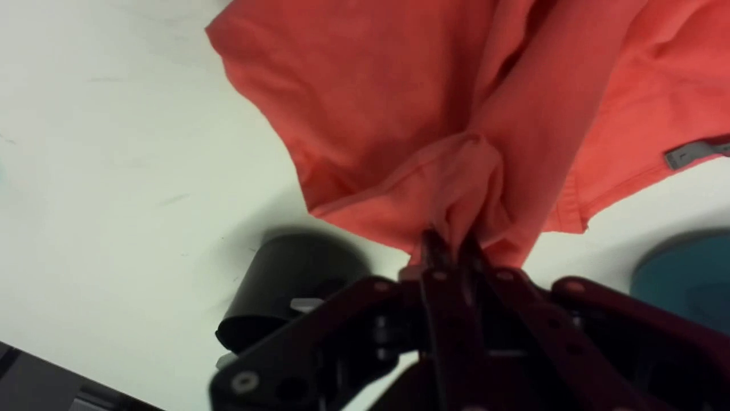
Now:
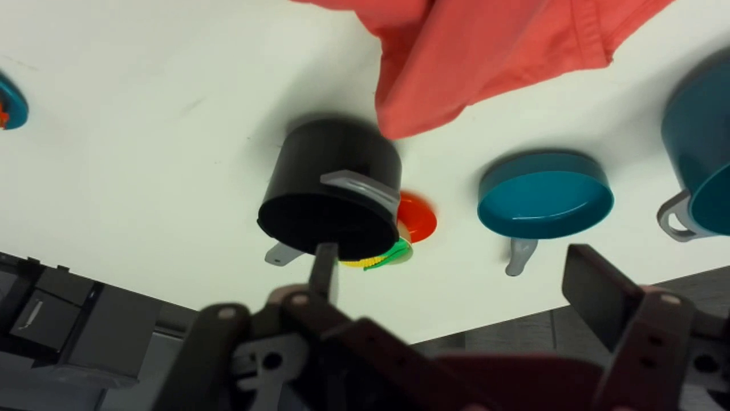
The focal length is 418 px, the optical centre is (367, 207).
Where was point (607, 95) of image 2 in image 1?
[581, 253]
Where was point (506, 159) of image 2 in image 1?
hidden
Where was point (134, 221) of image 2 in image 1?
[79, 299]
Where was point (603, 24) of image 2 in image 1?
[580, 196]
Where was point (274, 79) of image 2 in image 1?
[260, 191]
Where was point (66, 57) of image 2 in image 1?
[50, 139]
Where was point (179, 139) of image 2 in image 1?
[149, 229]
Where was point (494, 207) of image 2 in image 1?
hidden
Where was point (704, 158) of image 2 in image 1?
hidden
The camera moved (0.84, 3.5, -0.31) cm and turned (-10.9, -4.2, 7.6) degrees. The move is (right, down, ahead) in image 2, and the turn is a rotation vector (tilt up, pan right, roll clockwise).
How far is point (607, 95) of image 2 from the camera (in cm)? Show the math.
In image 1: (581, 253)
Lens distortion: small
With the camera's turn undone = (581, 253) rotated by (10.9, 4.2, -7.6) degrees = (621, 141)
Disparity in y = 141 - 95 = 46 px
Pixels from centre = 141 - 207 = -66 px
Depth = (focal length * move down - pixels from centre * move ahead) / disparity = (418 * 3.5 - (-66) * (-0.31)) / 46 = (1463 - 20.46) / 46 = 1442.54 / 46 = 31.4 cm
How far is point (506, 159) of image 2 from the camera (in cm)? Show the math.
In image 1: hidden, so can't triangulate
Depth by eye ≈ 37.9 cm
